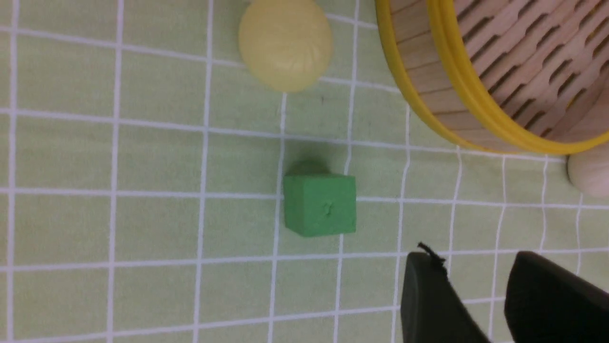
Operator: Which of the spot at pixel (483, 127) and the spot at pixel (101, 264) is the camera farther from?
Robot: spot at pixel (483, 127)
Operator: Taking depth into account, what's the distance between the spot at pixel (103, 295) and the spot at pixel (310, 176)? Answer in mm.
Robot: 134
Operator: Estimate how far the spot at pixel (32, 25) lies from the spot at pixel (352, 217) in the physical scene. Answer in mm.
Robot: 203
Operator: How far back from the lens is the spot at pixel (352, 217)? Answer in mm.
Robot: 264
Operator: distance the spot at pixel (101, 264) and the spot at pixel (240, 109)
Answer in mm.
Robot: 119
Operator: Work out how far the spot at pixel (240, 109) is from the camera's viewpoint. Answer in mm.
Robot: 267
Operator: Could you estimate how far the spot at pixel (32, 25) is from the camera? Answer in mm.
Robot: 222
